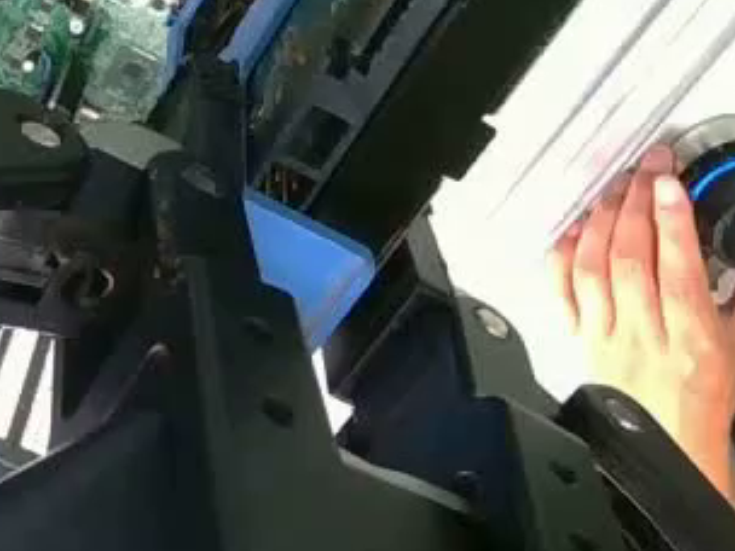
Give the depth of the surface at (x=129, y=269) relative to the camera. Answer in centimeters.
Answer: 10.9
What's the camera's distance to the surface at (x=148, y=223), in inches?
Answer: 4.3
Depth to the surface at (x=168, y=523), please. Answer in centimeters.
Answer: 7.4
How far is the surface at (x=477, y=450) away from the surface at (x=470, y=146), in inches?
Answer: 1.5
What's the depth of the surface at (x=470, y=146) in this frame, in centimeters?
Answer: 12.2
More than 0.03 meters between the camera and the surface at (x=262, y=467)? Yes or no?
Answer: yes
